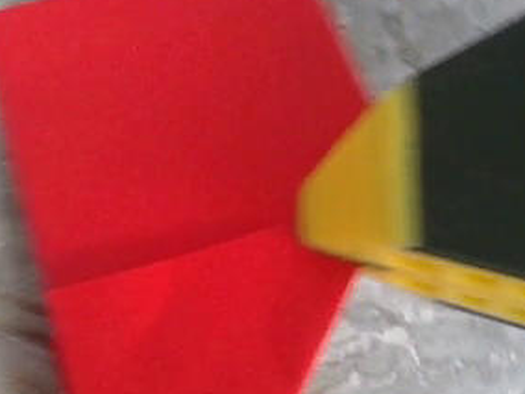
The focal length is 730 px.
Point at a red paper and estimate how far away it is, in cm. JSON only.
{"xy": [176, 93], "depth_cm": 20.5}
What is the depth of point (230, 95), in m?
0.203
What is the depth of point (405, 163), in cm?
14.2
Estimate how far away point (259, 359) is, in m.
0.176
